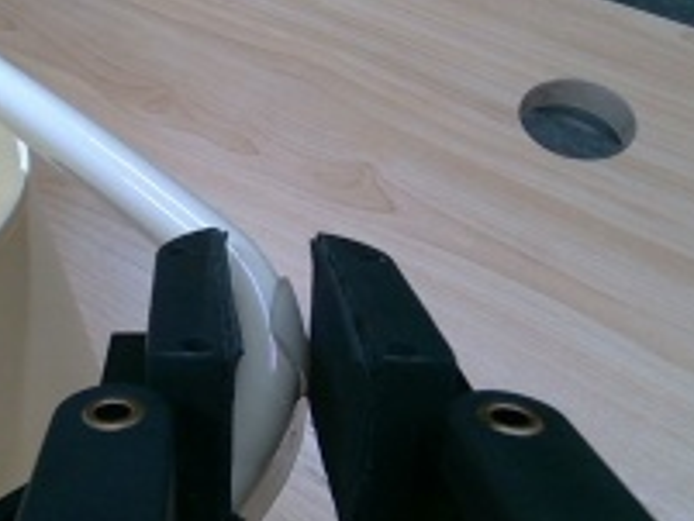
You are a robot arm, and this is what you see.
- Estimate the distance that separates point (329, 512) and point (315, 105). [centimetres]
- My estimate is 19.0 centimetres.
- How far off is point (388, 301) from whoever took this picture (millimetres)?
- 84 millimetres or so.
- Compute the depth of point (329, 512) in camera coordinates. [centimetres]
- It's about 25.9 centimetres away.
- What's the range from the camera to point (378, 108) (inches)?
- 14.2 inches, roughly.
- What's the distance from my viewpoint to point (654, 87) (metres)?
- About 0.378 metres.
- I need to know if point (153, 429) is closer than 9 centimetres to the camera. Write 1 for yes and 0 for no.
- 1
